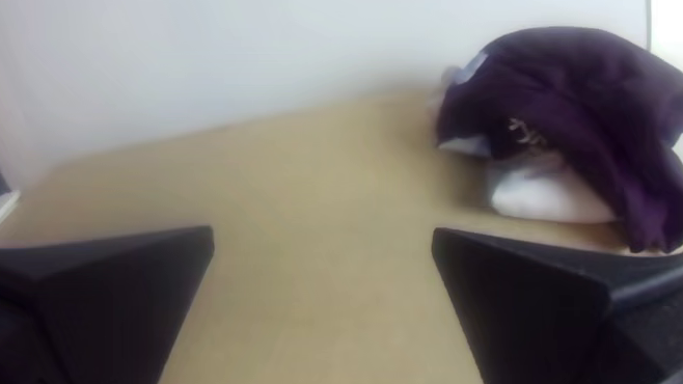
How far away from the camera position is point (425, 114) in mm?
476

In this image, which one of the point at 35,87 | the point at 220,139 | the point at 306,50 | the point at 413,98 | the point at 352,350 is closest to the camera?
the point at 352,350

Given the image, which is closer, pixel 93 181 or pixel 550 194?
pixel 550 194

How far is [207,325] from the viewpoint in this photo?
10.71 inches

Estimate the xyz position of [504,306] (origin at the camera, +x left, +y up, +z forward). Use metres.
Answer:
(-0.037, -0.027, 0.072)

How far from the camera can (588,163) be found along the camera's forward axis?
0.707 ft

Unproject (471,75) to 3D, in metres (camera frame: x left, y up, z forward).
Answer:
(-0.135, 0.116, 0.335)

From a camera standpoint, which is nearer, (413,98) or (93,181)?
(413,98)

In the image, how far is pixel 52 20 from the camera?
0.648m

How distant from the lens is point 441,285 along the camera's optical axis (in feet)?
0.833

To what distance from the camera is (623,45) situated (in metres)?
0.231

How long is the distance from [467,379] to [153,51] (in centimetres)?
83.1

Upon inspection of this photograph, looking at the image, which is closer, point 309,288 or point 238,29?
point 309,288

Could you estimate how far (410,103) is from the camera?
1.687 feet

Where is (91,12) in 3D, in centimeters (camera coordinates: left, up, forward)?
(61.5, 42.0, 63.2)

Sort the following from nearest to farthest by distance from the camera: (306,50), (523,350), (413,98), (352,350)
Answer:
(523,350) → (352,350) → (413,98) → (306,50)

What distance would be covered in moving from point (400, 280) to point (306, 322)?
0.078 meters

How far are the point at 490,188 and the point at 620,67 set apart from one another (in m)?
0.168

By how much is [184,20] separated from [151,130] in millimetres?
321

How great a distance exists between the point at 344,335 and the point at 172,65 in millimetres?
712

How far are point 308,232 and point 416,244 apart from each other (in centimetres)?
10.6

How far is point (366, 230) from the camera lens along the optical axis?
12.75 inches

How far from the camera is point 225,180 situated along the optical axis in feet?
1.529
